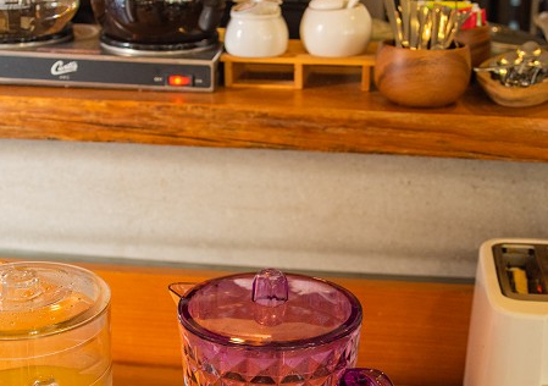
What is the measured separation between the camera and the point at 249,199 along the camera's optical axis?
1.46 metres

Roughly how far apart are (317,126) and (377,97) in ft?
0.39

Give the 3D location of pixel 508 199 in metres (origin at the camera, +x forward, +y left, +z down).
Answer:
(1.41, -0.32, 0.01)

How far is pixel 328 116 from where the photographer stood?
4.24 feet

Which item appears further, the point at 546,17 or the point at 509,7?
the point at 509,7

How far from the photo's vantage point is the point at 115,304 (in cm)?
143

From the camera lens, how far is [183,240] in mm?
1492

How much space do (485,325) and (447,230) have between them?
0.28 metres

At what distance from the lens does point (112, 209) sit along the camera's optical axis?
58.7 inches

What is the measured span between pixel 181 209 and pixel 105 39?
0.26m

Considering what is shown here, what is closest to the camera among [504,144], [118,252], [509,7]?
[504,144]

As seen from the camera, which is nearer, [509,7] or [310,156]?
[310,156]

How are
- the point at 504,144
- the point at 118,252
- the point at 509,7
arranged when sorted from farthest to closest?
the point at 509,7 > the point at 118,252 > the point at 504,144

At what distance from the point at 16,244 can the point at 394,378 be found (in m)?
0.59

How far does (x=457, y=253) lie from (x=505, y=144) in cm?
22

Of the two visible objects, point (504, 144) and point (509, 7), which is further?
point (509, 7)

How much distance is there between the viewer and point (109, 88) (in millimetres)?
1386

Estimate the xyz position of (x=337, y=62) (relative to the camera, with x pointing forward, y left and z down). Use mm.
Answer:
(1375, -84, -172)

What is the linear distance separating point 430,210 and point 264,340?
600mm

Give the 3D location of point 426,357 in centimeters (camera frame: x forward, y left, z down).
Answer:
(141, -21, 22)

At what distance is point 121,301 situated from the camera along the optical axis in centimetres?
143

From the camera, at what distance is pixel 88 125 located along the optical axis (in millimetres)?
1336

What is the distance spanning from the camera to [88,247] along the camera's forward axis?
151cm
